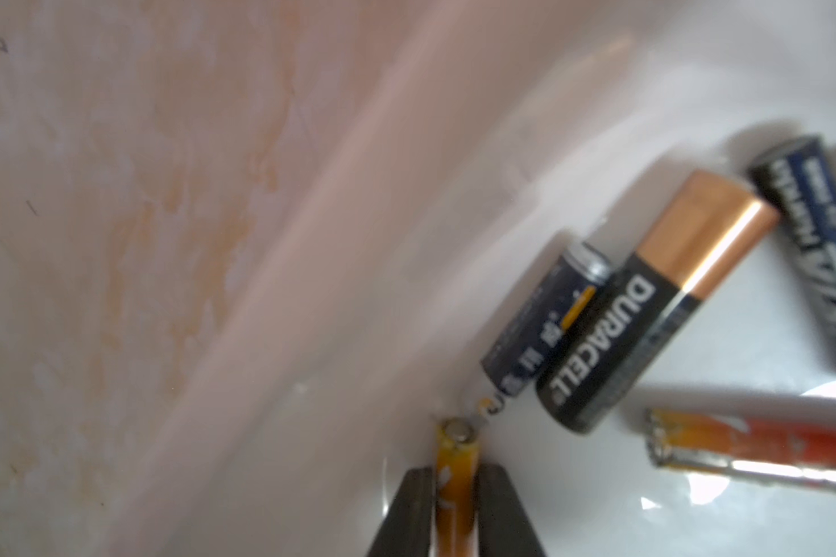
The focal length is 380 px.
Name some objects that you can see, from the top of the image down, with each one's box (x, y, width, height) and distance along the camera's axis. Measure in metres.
1. black copper battery: [537, 171, 242, 262], 0.062 m
2. small dark blue battery: [464, 239, 148, 184], 0.074 m

